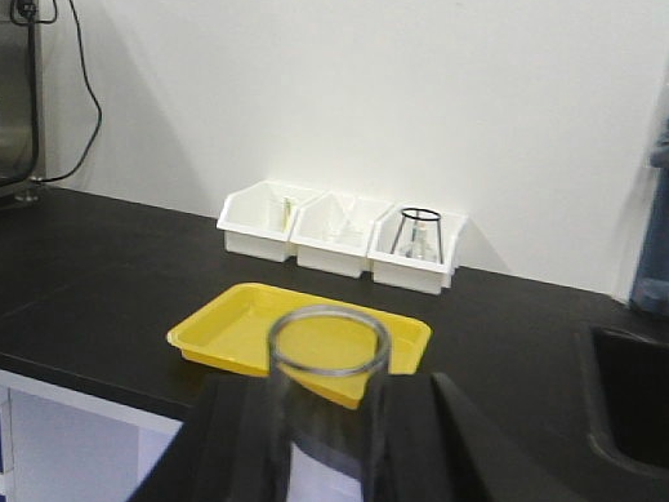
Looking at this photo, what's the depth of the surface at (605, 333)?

Its depth is about 44.0 inches.

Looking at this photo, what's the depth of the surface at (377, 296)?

Its depth is about 45.9 inches.

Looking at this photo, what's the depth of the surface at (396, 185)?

Its depth is about 54.5 inches.

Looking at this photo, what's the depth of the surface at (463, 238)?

Its depth is about 54.0 inches.

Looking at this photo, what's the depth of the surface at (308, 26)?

Its depth is about 53.0 inches.

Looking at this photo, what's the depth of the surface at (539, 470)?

Its depth is about 3.5 inches.

